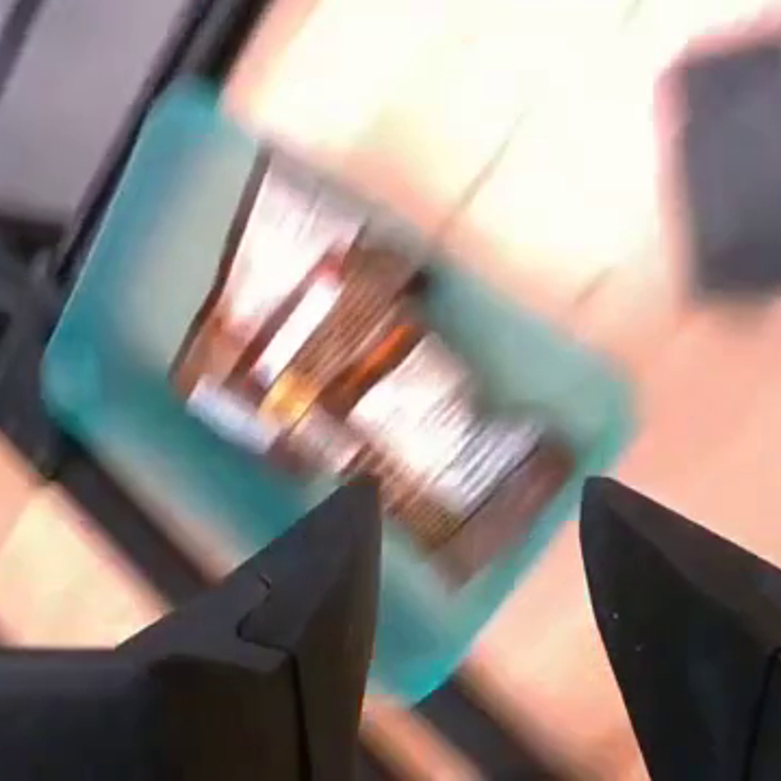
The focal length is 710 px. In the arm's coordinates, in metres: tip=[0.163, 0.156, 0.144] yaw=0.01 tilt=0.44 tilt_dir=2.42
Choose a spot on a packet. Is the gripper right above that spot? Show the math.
Packet: pixel (356, 391)
Where the gripper would land: (585, 425)
Offset right in the image ≈ -0.078 m
Offset up in the image ≈ 0.013 m
Image right, in the arm's axes = (cos(yaw), sin(yaw)) = (cos(0.01), sin(0.01)) = (1.000, 0.010)
Image up, in the arm's axes = (-sin(yaw), cos(yaw)) = (-0.010, 1.000)
Move = offset right × image right + offset up × image up = -0.078 × (1.000, 0.010) + 0.013 × (-0.010, 1.000) = (-0.078, 0.012) m
Goal = tip + move = (0.163, 0.156) + (-0.078, 0.012) = (0.085, 0.168) m
Distance to move = √((-0.078)² + 0.012²) = 0.079 m
Lined up (within 0.02 m)? 0.079 ≥ 0.02, so no
